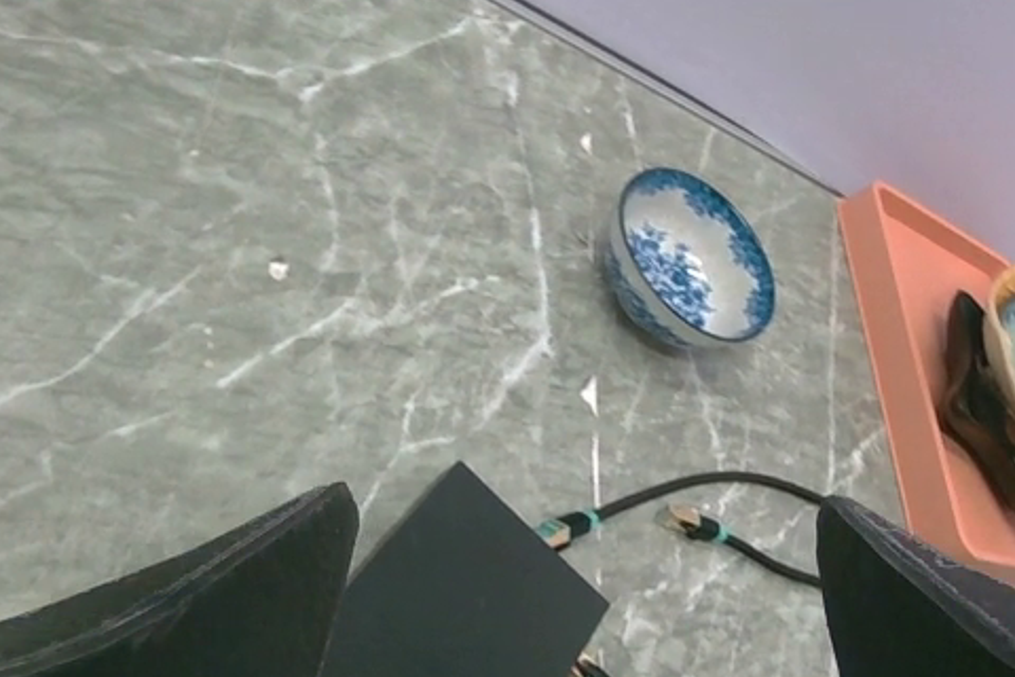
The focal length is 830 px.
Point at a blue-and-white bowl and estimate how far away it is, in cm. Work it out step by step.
Position in the image: (686, 261)
Edges: (620, 200), (754, 335)
Span in the image = sqrt((754 - 620)**2 + (335 - 200)**2) = 190 px
Physical span ~ 11.5 cm
Distance = focal length * physical span / span in the image = 830 * 11.5 / 190 = 50.2 cm
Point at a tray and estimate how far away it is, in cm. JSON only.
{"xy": [910, 261], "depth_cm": 73.8}
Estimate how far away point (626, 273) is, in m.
0.470
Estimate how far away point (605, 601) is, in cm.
38.9
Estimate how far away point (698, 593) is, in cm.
45.8
